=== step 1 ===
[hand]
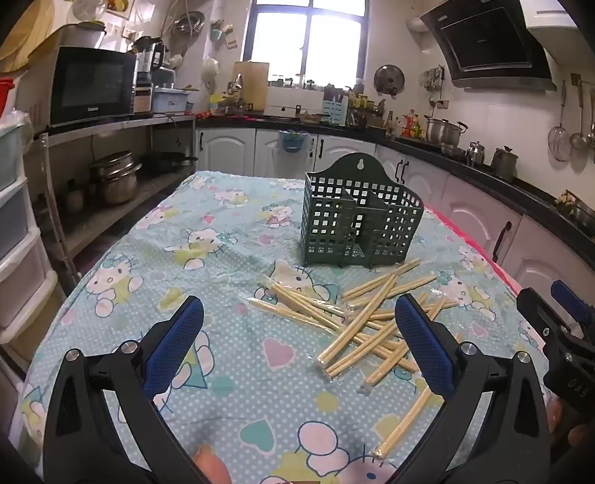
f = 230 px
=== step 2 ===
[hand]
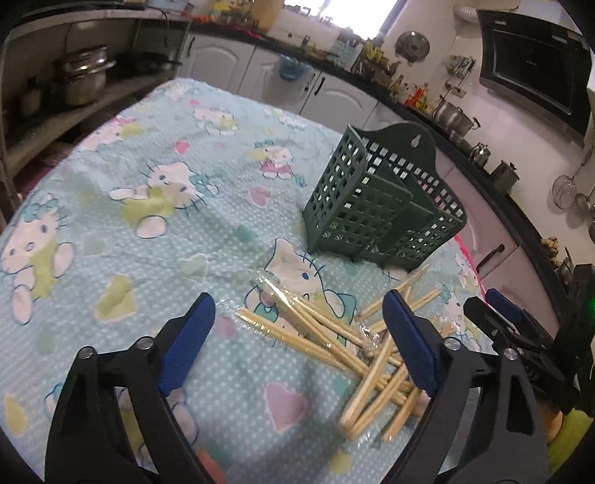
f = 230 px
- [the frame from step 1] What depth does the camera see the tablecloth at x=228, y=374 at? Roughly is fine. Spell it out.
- one hundred seventy-eight millimetres
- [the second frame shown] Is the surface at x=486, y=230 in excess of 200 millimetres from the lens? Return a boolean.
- true
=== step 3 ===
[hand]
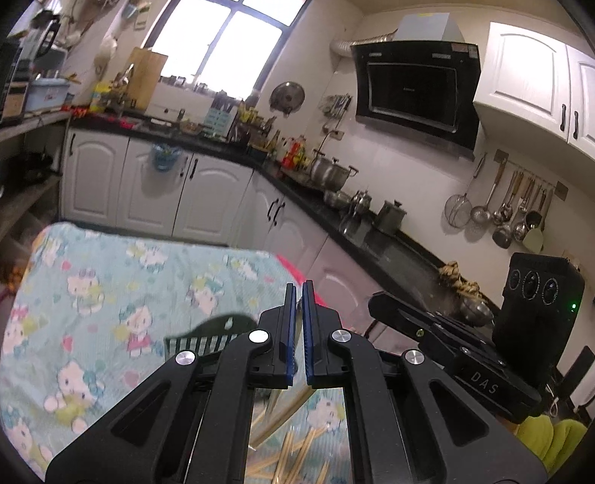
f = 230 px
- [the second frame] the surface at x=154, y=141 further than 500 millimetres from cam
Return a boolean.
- false
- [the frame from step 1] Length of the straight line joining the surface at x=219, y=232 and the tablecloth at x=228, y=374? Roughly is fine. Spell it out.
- two hundred sixty-seven millimetres
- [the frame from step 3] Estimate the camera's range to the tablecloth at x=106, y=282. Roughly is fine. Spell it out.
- three hundred fifty-eight millimetres
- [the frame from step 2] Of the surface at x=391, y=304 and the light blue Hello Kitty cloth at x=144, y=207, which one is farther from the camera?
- the light blue Hello Kitty cloth at x=144, y=207
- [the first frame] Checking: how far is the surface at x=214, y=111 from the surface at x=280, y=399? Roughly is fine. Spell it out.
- two thousand thirty-nine millimetres
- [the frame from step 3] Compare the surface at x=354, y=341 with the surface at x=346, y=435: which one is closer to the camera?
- the surface at x=354, y=341
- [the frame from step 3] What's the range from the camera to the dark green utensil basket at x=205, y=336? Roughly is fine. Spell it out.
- two hundred sixty-nine millimetres
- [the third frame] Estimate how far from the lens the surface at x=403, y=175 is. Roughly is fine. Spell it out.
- one thousand two hundred four millimetres
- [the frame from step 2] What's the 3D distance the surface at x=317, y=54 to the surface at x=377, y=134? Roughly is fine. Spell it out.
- one thousand five hundred forty-one millimetres
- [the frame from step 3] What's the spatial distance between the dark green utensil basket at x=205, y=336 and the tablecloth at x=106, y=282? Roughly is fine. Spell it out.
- two hundred eighty-nine millimetres
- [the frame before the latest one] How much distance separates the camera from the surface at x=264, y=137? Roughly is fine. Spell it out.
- three hundred seventy-nine millimetres
